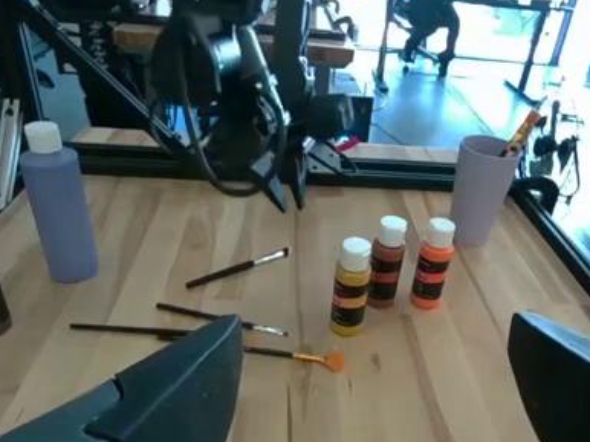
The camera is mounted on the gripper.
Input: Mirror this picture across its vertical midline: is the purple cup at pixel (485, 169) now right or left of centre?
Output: left
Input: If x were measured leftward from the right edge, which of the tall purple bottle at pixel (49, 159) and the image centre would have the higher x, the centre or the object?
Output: the object
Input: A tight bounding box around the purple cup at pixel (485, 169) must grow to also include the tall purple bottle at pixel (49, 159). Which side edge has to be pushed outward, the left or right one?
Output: left
